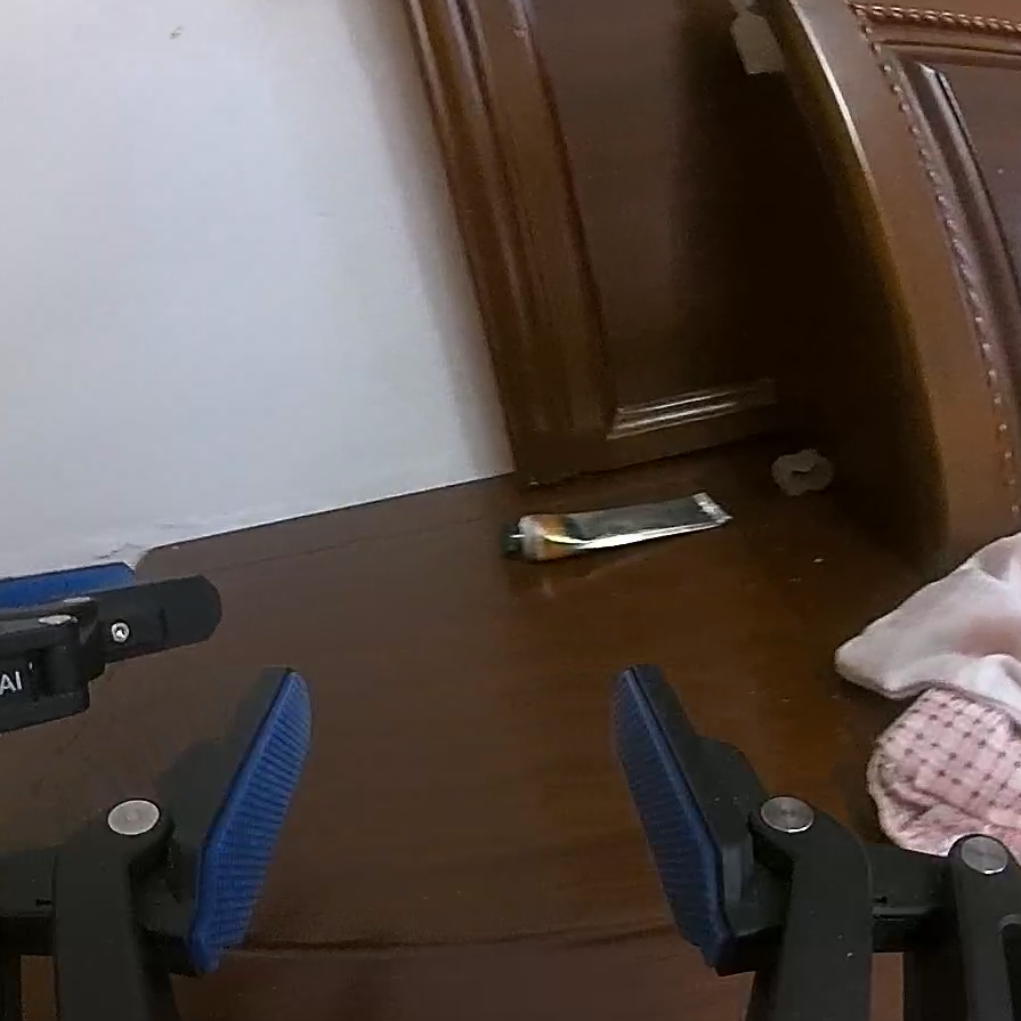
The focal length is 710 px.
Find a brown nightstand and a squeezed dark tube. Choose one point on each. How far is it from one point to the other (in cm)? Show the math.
Brown nightstand: pixel (420, 646), depth ≈ 30.4 cm
Squeezed dark tube: pixel (614, 526), depth ≈ 35.9 cm
Gap across the image ≈ 10.9 cm
Depth gap = 35.9 - 30.4 = 5.5 cm
Distance = √(gap across the image² + depth gap²) = √(10.9² + 5.5²) = 12.2 cm
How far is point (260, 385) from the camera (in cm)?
46.1
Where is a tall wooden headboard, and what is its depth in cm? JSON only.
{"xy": [979, 246], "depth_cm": 23.9}
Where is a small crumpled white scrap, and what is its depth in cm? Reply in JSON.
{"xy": [804, 471], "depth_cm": 34.7}
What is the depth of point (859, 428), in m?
0.31
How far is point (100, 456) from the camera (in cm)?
48.6
